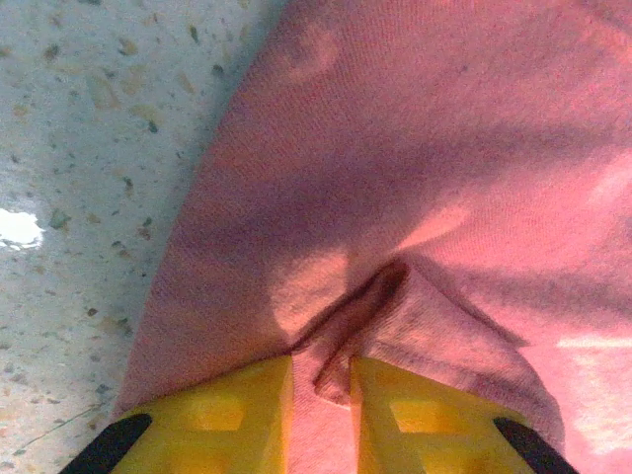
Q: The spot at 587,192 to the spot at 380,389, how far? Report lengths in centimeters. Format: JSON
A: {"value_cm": 6.9}
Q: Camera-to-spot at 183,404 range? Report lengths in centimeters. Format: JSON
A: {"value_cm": 6.7}
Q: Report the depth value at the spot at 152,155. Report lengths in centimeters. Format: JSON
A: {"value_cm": 6.4}
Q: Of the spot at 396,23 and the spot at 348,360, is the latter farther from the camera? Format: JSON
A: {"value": true}
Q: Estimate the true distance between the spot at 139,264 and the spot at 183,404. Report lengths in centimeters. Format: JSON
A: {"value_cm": 2.7}
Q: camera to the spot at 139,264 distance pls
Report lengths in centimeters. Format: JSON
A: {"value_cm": 7.1}
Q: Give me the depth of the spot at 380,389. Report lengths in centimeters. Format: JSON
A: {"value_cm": 7.3}
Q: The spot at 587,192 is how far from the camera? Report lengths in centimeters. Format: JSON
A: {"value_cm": 9.2}
